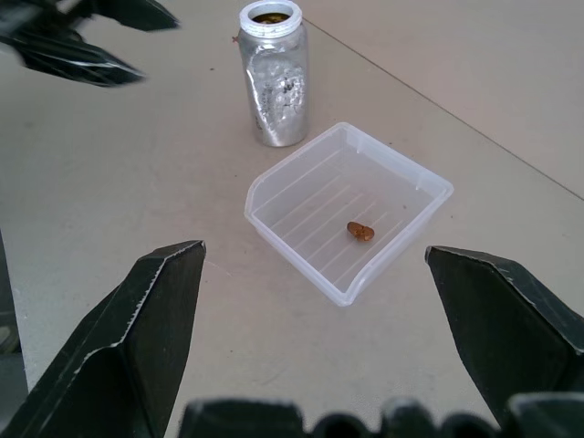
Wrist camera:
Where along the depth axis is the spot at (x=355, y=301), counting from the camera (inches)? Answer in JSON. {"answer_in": 9.9}
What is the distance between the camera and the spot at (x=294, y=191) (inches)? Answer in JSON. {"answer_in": 11.4}
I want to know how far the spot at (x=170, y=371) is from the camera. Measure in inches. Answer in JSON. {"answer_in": 2.9}
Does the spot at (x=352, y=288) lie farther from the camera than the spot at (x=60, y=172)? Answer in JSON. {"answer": false}
